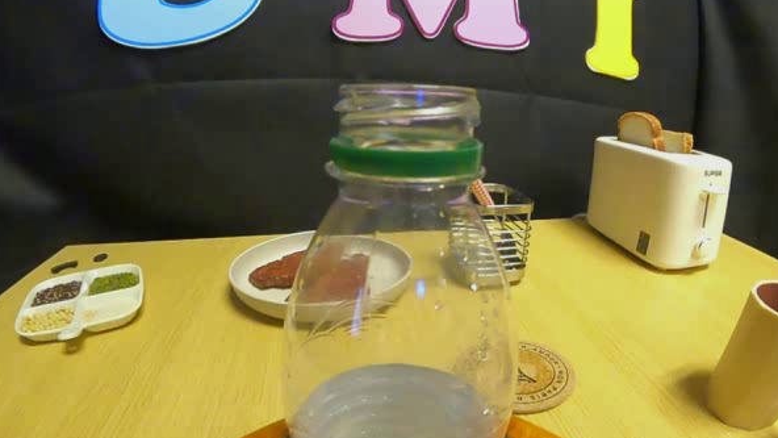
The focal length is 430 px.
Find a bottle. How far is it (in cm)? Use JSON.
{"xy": [401, 340], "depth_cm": 8.7}
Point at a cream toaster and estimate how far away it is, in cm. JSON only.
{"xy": [659, 191], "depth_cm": 46.1}
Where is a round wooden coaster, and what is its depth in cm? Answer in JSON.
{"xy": [542, 366], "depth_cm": 29.6}
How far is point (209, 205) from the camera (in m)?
0.604
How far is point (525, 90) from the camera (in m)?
0.687
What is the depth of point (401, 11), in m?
0.583
